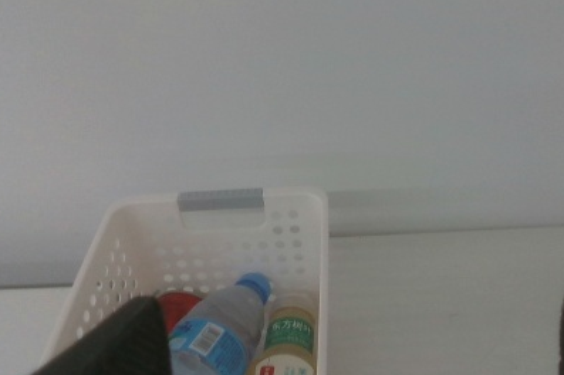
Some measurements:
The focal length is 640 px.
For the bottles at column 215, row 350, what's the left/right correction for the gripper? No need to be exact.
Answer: 10 centimetres left
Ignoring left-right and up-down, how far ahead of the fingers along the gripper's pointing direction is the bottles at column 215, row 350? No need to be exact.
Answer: 28 centimetres
